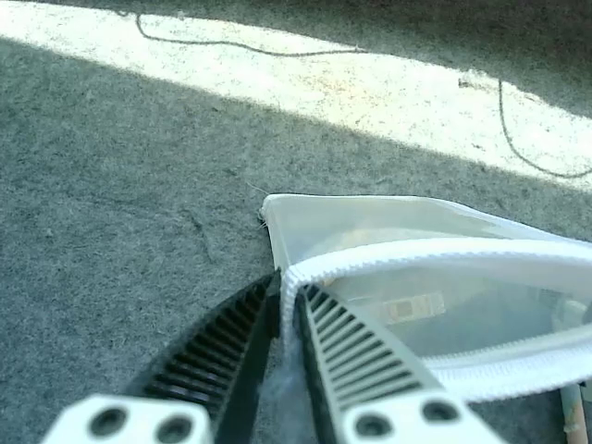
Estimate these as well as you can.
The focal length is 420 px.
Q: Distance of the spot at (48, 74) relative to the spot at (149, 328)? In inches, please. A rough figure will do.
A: 8
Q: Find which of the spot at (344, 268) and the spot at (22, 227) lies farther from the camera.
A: spot at (22, 227)
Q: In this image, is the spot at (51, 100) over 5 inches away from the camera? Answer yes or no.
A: yes
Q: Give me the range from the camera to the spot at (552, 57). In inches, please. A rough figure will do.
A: 14
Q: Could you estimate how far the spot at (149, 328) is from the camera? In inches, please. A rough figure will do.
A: 11
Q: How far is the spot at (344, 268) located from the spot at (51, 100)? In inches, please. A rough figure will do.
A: 12
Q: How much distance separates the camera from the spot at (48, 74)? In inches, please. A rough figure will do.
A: 13
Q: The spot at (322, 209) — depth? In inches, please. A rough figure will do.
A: 12
